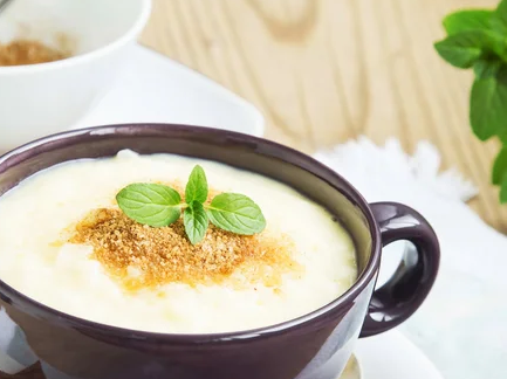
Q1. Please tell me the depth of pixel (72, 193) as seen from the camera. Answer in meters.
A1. 0.437

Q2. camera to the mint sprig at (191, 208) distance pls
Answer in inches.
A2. 16.6

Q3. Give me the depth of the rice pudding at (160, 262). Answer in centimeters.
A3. 40.7

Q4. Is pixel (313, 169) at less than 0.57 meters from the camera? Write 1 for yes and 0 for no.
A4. 1

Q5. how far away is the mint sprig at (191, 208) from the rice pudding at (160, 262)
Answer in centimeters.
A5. 2.3

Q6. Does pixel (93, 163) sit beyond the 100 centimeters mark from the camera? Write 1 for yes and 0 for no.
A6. 0

